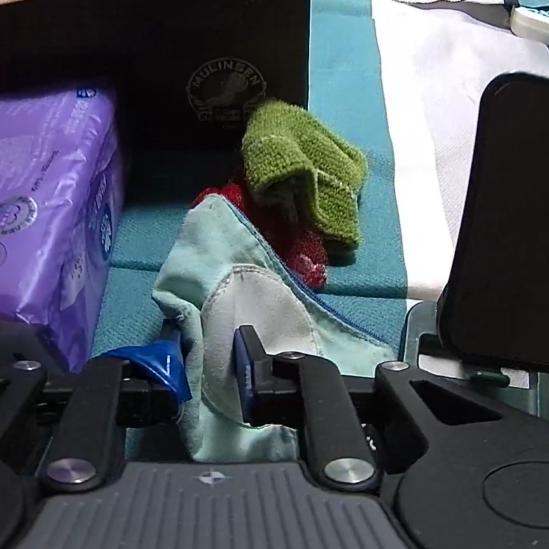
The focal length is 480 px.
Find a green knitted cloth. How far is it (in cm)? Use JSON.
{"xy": [300, 168], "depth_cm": 19.6}
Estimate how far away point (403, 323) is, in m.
0.192
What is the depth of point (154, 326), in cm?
19.8
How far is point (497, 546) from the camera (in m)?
0.037
